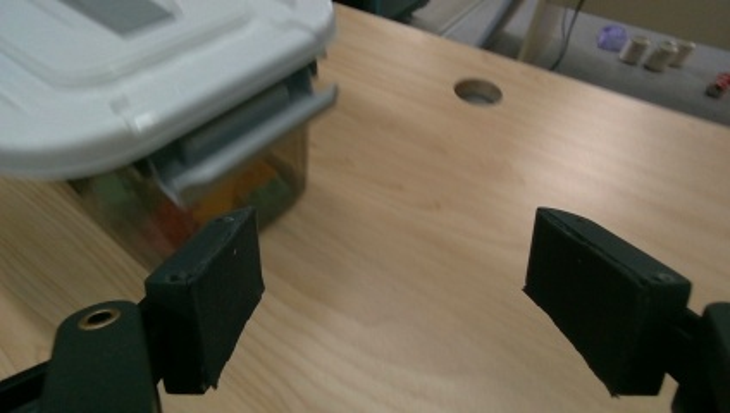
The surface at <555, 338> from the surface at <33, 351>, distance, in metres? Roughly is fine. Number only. 0.30
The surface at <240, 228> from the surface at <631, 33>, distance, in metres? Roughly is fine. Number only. 2.37
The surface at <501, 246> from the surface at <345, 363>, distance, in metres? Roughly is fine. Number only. 0.13
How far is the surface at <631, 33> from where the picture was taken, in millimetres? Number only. 1831
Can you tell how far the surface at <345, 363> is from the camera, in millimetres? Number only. 206
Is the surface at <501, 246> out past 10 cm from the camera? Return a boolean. True
